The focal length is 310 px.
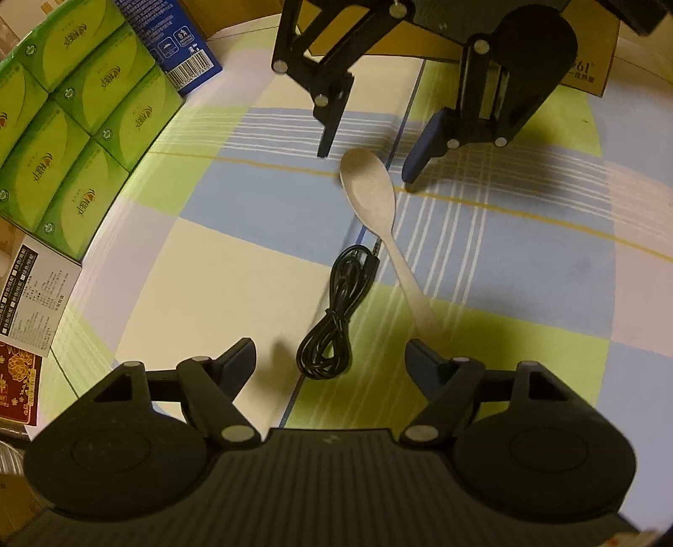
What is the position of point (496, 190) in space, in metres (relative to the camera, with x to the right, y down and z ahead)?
(0.100, -0.047, 0.168)

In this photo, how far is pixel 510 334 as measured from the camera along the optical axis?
136mm

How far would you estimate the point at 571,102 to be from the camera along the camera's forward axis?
0.569 ft

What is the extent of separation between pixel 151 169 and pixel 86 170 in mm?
82

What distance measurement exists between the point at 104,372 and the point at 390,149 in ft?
0.961

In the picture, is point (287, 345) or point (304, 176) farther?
point (304, 176)

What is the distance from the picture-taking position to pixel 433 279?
0.161 metres

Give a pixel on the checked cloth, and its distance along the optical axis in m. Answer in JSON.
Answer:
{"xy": [525, 261], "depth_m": 0.146}

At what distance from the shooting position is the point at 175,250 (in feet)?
0.763

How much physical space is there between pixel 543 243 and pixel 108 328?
33.4 cm

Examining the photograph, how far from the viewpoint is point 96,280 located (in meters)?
0.260

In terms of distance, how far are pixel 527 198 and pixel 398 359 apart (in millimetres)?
122

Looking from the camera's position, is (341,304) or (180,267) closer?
(341,304)

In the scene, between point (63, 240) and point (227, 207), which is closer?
point (227, 207)

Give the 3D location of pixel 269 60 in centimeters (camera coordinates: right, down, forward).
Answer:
(-7.8, -25.9, 32.6)

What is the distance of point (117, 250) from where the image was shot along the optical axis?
10.40 inches

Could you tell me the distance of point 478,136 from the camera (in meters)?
0.139

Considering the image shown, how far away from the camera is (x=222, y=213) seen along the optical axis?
23.1 cm
